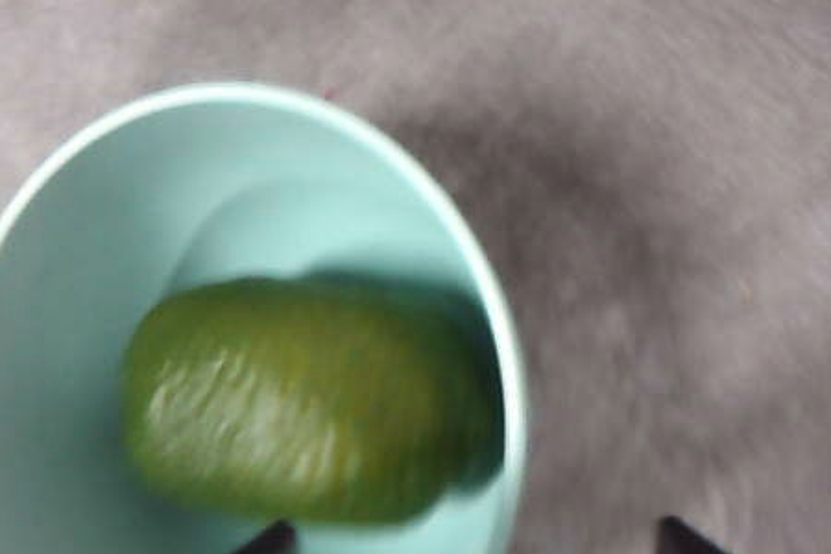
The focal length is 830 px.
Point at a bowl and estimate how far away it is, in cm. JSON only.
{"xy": [89, 200], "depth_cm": 16.9}
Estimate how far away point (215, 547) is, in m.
0.195
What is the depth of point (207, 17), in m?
0.218
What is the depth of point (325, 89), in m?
0.207
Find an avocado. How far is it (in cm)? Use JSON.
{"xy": [300, 403], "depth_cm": 15.2}
